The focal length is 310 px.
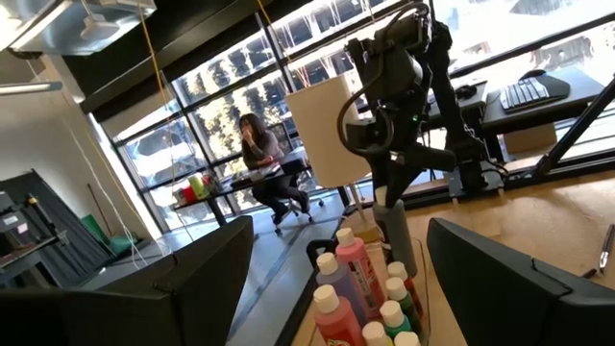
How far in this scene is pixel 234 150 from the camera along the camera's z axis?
4066 millimetres

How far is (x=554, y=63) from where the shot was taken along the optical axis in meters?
2.81

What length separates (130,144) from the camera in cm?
450.0

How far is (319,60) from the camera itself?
3.42m

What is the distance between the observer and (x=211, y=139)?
4119 mm

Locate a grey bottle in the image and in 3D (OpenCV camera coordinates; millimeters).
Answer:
[393, 220], at (128, 68, 478)

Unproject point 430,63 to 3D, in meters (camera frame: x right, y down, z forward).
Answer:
(0.257, -0.240, 0.661)

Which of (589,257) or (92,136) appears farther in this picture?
(92,136)

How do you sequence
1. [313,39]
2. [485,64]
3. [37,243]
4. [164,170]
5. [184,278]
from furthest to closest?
[164,170] → [313,39] → [485,64] → [37,243] → [184,278]

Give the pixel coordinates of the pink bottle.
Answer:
(356, 274)

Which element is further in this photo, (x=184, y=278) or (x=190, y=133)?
(x=190, y=133)

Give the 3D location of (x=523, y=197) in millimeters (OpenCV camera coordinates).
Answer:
(487, 49, 706)

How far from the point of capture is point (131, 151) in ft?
14.89

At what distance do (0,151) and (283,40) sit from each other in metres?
3.71

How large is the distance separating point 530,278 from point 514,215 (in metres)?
0.71

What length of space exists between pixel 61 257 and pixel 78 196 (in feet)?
2.85

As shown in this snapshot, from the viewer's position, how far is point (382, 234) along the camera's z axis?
494 millimetres

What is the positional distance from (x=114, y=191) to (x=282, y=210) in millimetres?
2984

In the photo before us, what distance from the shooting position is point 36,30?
113.83 inches
